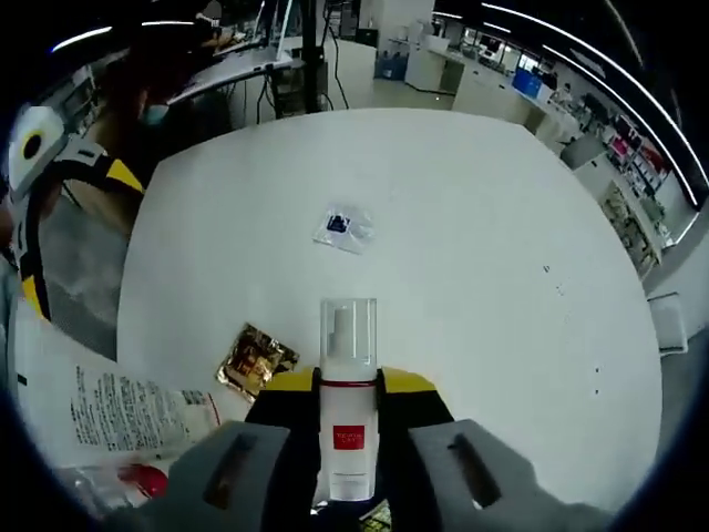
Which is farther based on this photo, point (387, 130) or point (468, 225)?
point (387, 130)

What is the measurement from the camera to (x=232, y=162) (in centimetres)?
32.5

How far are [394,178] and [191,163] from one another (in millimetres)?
368

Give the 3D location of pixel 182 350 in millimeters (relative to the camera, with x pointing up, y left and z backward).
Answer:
(-85, 170, -177)

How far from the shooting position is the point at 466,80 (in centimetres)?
174.0

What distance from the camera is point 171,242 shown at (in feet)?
0.789

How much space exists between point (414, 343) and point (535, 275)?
0.208 meters

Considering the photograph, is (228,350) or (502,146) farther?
(502,146)

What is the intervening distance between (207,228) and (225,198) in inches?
2.12

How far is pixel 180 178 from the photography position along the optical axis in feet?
1.005

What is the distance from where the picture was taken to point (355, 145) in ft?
1.166

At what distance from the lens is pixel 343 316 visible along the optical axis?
0.108 m

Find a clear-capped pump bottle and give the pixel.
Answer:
[348,388]

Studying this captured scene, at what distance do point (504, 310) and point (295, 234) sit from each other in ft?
0.835

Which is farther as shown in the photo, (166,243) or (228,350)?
(166,243)

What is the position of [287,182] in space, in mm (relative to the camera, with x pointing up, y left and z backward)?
(115, 90, -300)

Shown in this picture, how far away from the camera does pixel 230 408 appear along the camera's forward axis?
157mm

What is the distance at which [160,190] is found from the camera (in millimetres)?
293
